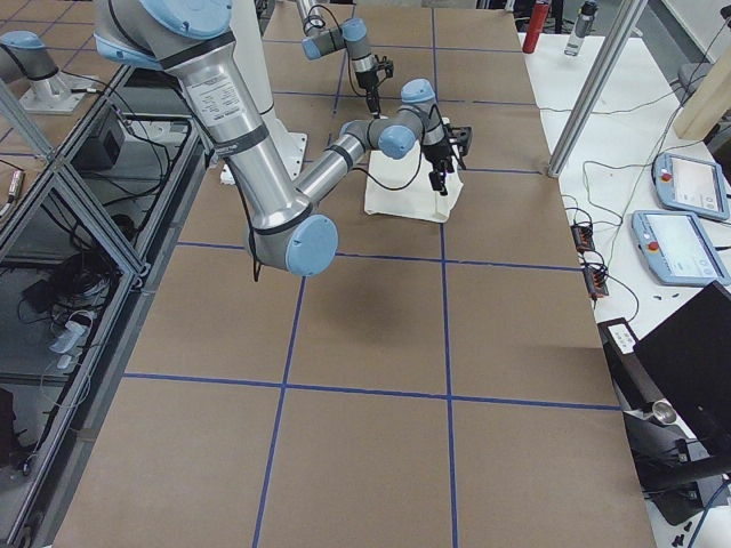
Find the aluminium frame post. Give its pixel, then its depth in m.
(626, 22), 1.019 m
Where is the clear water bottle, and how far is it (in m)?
(583, 24), 1.973 m
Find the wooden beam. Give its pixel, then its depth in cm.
(709, 102), 158.3 cm
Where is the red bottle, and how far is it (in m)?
(537, 21), 1.975 m
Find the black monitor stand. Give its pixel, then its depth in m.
(673, 384), 0.931 m
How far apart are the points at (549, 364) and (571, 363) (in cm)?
5.4
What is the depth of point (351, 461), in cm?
92.7
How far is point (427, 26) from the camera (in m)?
2.062
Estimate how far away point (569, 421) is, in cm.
97.6
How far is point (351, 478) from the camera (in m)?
0.907
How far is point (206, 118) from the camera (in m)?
0.646
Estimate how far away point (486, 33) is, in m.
2.019
